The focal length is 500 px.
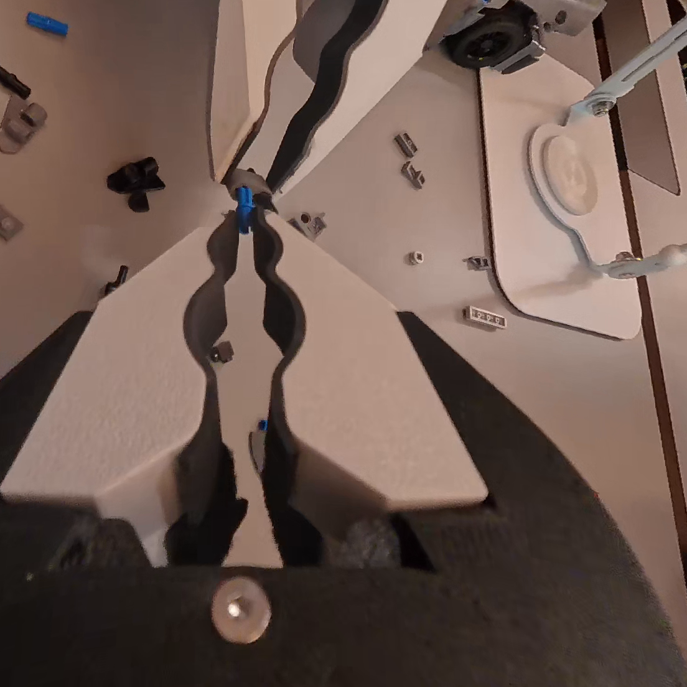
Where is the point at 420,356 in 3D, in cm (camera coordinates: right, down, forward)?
(1.2, 0.1, 9.1)

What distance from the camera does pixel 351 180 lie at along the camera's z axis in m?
0.27

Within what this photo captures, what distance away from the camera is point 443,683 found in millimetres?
53

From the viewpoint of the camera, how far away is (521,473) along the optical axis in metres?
0.08

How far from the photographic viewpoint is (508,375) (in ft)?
1.09

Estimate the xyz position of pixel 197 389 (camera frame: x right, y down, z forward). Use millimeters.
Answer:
(-23, 7, 77)

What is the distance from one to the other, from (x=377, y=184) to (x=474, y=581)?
249 mm

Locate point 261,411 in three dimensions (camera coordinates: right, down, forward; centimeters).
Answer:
(-3.8, 2.8, 22.2)

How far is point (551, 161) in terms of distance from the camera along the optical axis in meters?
0.38

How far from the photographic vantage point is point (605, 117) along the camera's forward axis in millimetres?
461

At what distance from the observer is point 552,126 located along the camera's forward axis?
1.298 feet

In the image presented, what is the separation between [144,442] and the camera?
6.9 cm

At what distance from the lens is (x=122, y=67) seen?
7.55 inches
